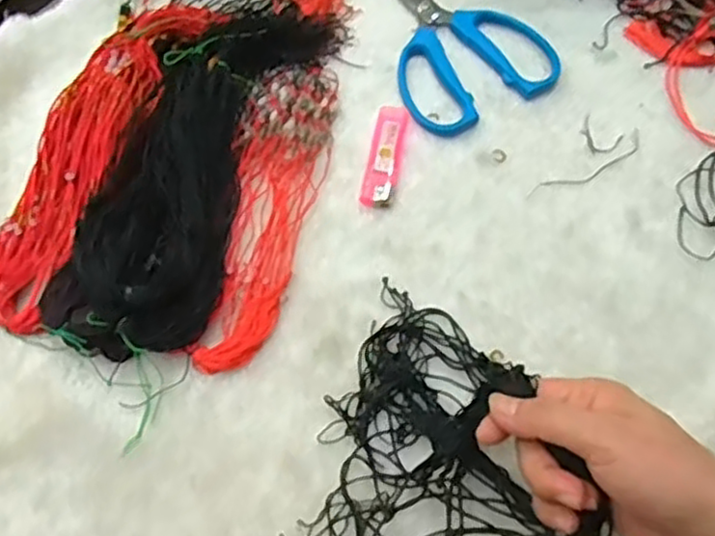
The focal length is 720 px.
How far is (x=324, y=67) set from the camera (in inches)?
21.04

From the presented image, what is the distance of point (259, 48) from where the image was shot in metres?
0.516

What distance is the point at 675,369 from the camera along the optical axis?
455 millimetres

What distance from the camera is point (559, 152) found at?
51.9 cm

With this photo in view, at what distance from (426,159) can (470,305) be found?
113 millimetres

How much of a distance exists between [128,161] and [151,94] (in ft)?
0.201

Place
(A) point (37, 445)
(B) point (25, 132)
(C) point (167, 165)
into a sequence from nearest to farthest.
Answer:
(A) point (37, 445)
(C) point (167, 165)
(B) point (25, 132)

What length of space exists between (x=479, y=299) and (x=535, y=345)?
0.148 ft

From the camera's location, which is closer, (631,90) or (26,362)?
(26,362)

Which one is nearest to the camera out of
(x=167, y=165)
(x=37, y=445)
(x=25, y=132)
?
(x=37, y=445)

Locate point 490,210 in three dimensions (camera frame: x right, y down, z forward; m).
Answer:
(0.091, -0.039, 0.500)

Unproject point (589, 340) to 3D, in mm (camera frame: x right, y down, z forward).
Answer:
(145, 46, 463)

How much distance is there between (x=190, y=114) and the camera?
0.491 m

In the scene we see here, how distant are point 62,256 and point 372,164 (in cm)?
22.2

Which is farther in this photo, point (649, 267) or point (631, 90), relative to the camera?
point (631, 90)

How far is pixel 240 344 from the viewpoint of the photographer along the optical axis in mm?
462

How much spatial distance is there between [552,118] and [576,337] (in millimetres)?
167

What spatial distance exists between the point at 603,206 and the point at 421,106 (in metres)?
0.147

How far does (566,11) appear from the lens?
0.570 metres

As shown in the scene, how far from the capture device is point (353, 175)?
0.512 m

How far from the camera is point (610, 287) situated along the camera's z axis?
48.3 cm

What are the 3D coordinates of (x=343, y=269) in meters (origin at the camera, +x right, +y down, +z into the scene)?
(-0.010, 0.001, 0.485)
